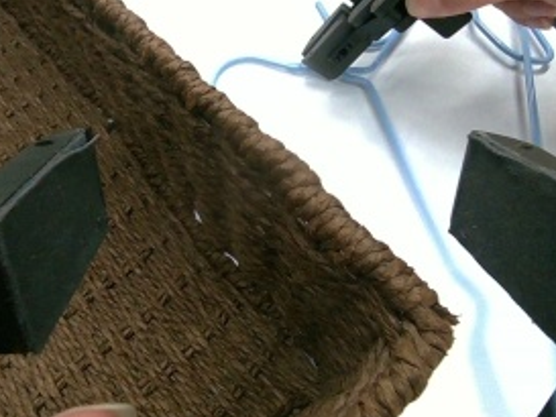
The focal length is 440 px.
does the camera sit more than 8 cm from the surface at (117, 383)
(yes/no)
yes
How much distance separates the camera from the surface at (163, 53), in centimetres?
12.7
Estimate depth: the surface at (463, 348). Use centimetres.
21.3
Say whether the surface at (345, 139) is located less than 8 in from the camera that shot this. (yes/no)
no
